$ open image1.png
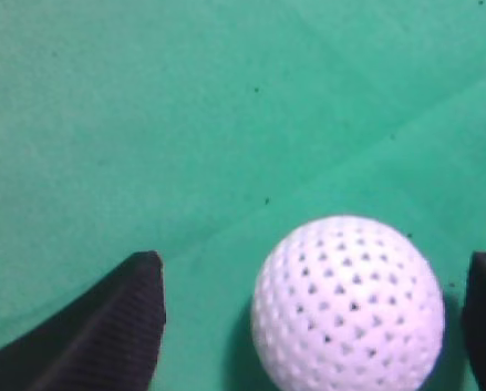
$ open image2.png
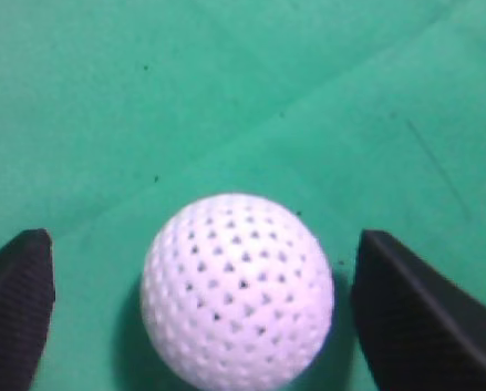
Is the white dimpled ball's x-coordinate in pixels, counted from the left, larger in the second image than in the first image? no
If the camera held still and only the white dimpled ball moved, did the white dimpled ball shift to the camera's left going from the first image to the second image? yes
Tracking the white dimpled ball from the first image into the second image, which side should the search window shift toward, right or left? left
